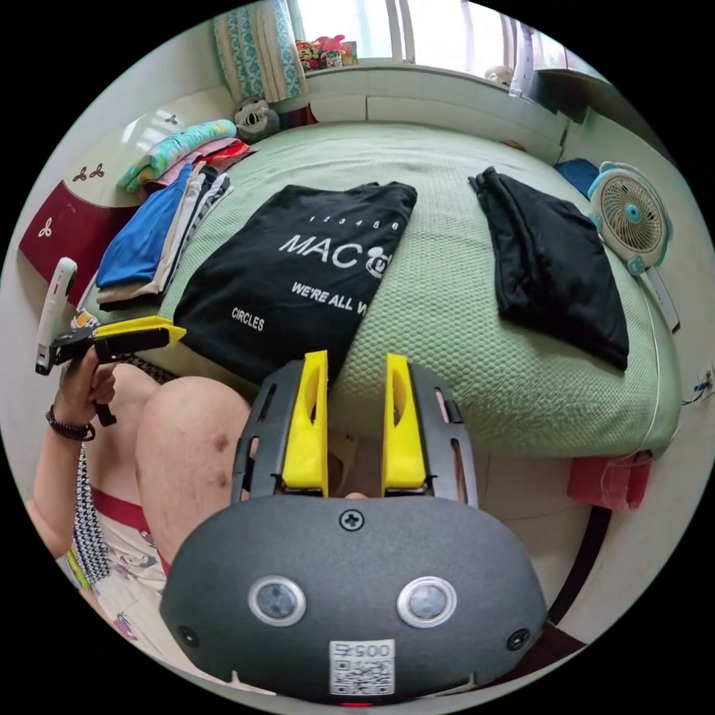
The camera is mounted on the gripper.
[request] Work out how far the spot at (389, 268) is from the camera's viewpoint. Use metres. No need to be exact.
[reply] 0.23 metres
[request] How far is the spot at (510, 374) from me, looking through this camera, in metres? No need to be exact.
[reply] 0.18 metres
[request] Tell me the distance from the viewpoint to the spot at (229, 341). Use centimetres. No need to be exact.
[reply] 22 centimetres
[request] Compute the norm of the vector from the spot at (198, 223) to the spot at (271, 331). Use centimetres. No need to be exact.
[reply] 42 centimetres
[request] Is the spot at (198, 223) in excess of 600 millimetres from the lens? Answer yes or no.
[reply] No
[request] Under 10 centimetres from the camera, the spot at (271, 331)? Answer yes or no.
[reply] No
